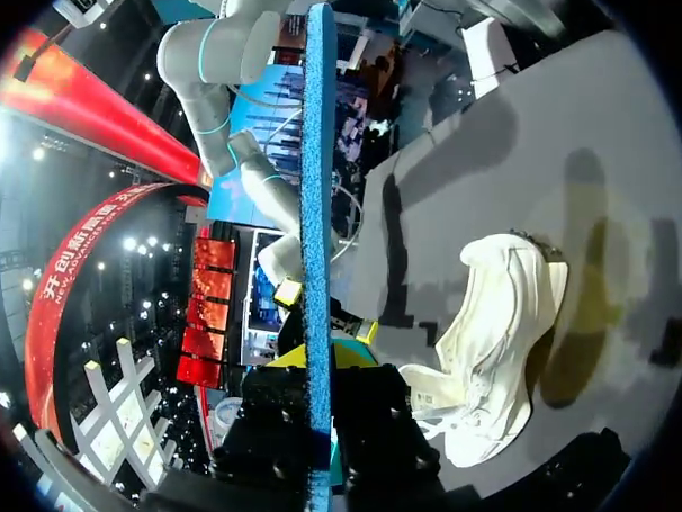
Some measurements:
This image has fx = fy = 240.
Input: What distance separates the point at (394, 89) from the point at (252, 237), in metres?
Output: 5.32
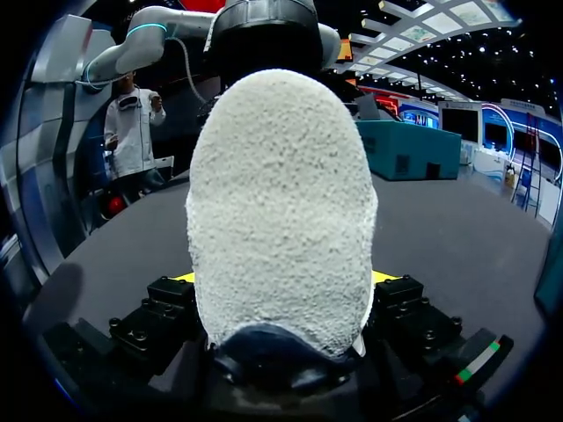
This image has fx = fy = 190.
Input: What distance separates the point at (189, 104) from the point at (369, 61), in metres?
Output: 5.76
